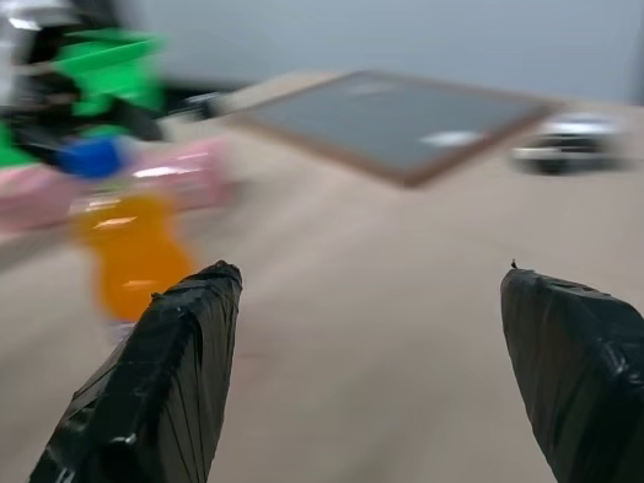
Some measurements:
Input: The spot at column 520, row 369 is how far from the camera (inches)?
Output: about 3.6 in
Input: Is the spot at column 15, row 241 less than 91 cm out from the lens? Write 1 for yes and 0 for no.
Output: 1
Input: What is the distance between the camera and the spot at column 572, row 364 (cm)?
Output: about 7.1 cm
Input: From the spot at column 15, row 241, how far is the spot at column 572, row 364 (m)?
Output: about 0.521 m
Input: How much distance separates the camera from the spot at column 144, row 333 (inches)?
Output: about 2.7 in
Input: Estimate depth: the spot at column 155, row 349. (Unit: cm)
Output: about 6.5 cm
